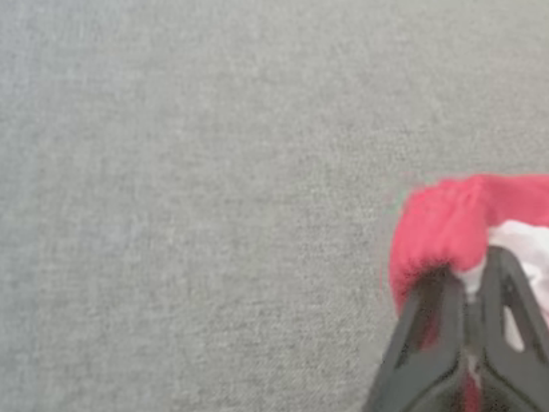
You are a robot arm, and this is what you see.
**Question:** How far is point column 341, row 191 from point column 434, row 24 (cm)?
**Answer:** 13.7 centimetres

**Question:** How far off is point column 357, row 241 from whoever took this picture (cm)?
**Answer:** 21.1 centimetres

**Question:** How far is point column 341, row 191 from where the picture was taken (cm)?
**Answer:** 22.5 centimetres

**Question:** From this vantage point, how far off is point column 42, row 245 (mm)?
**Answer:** 200 millimetres

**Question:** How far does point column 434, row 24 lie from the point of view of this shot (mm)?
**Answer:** 317 millimetres

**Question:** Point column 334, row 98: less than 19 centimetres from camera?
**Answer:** no

